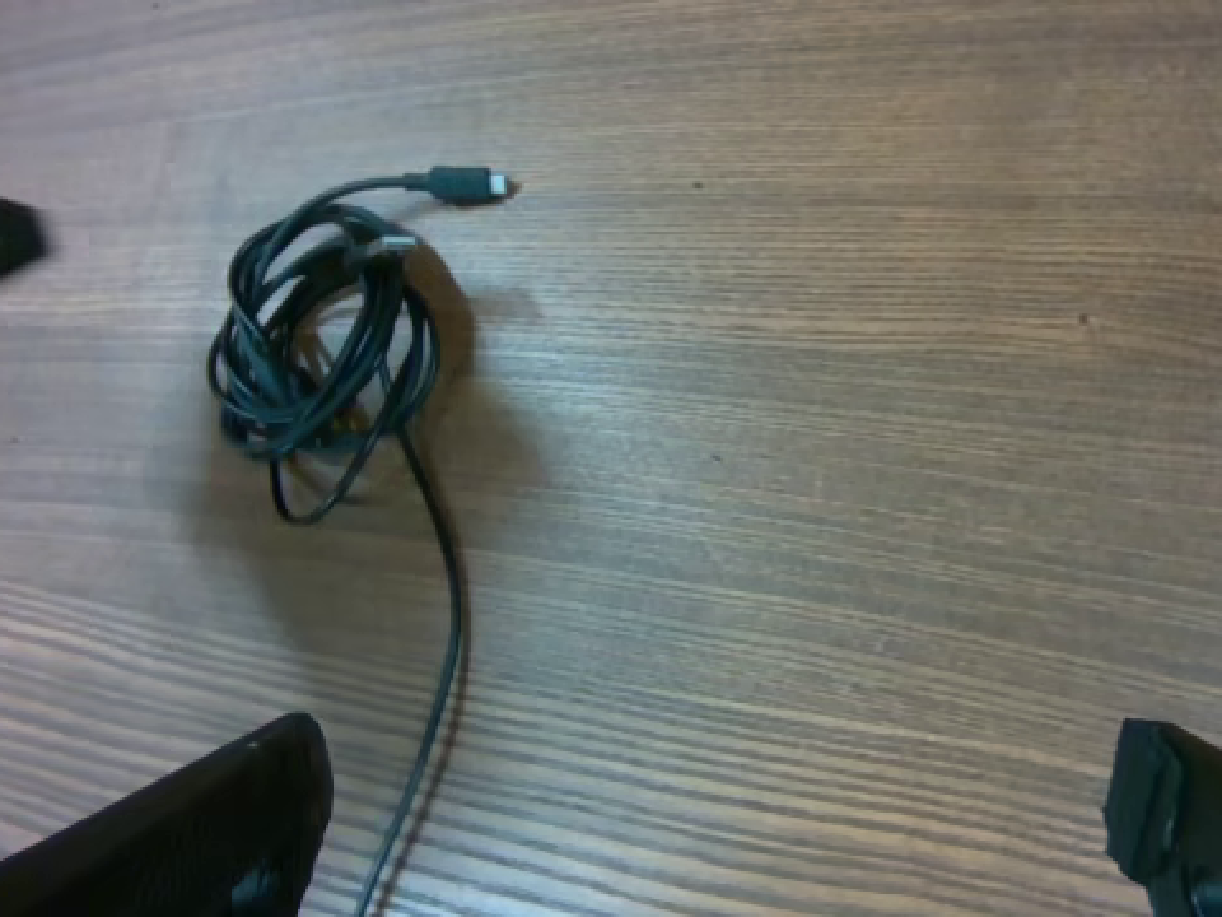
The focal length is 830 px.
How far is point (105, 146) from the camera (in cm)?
39.6
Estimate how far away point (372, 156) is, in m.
0.348
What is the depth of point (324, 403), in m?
0.299
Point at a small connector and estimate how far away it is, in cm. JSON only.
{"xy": [467, 187], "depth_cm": 32.1}
